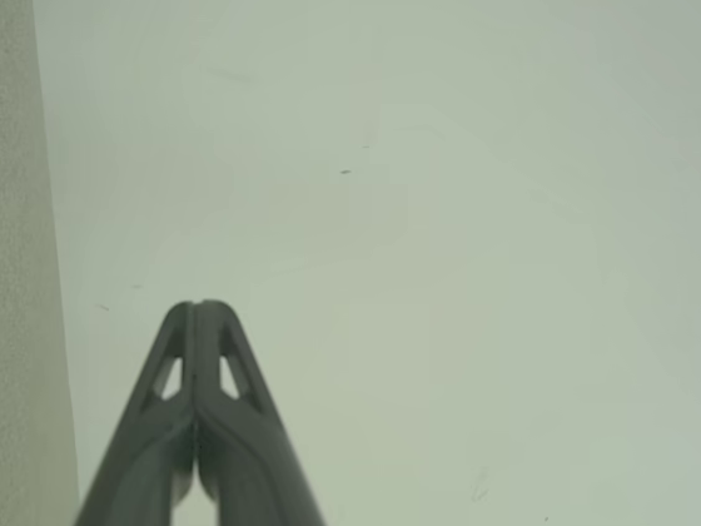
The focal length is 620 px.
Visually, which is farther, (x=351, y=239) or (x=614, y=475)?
(x=614, y=475)

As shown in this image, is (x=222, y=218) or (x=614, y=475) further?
(x=614, y=475)

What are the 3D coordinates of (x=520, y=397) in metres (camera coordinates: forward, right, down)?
(0.691, 0.166, 0.137)

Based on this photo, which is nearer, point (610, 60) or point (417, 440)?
point (610, 60)

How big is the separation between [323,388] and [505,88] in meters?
0.34

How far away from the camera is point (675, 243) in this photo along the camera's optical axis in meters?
0.62

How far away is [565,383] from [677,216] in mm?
192

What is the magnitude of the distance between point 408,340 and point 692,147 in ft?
0.94

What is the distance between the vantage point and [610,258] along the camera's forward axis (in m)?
0.62

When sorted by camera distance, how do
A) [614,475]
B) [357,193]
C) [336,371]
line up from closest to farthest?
[357,193] → [336,371] → [614,475]

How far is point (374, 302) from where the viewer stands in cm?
63.4

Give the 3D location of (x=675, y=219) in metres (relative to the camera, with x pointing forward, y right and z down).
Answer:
(0.608, 0.271, -0.037)

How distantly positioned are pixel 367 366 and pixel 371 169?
8.10 inches

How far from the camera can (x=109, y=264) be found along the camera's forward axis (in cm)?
61.6

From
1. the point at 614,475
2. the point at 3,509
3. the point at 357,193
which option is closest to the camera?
the point at 3,509

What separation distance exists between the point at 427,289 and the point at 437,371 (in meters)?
0.09

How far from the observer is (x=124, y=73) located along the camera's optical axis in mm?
519

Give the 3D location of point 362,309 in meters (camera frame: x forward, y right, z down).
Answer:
(0.635, 0.009, 0.047)

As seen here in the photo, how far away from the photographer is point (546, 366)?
676 mm

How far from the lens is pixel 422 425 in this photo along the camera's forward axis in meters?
0.69

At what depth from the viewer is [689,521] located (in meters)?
0.78

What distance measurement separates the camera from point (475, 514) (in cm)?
75.3

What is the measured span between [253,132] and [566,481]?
0.51 metres
